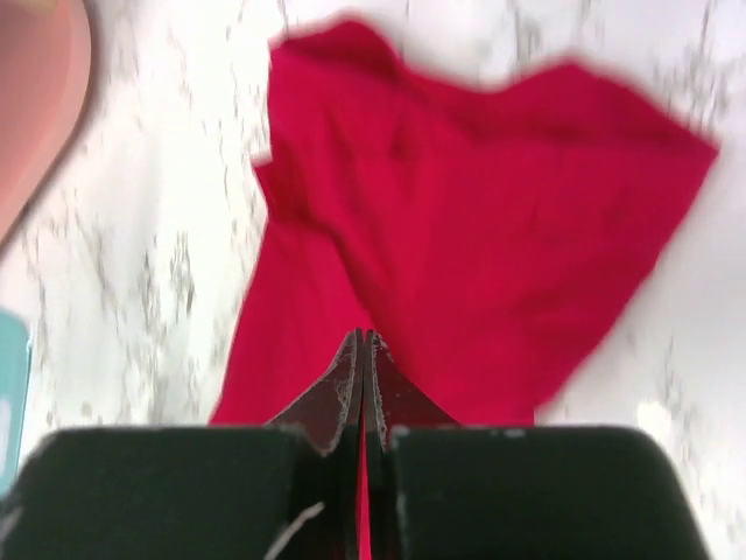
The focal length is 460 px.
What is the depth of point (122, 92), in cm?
37.5
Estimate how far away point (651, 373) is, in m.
0.202
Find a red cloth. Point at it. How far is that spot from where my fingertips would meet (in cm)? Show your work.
Where the fingertips would meet: pixel (364, 345), depth ≈ 14.9 cm
Red cloth: pixel (485, 228), depth ≈ 22.5 cm
Forward = object depth - fingertip depth = 22.5 - 14.9 = 7.6 cm
Right of the fingertips ≈ 5.8 cm
Down from the fingertips ≈ -4.7 cm
Distance = √(forward² + right² + down²) = √(7.6² + 5.8² + (-4.7)²) = 10.7 cm
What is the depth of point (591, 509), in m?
0.030
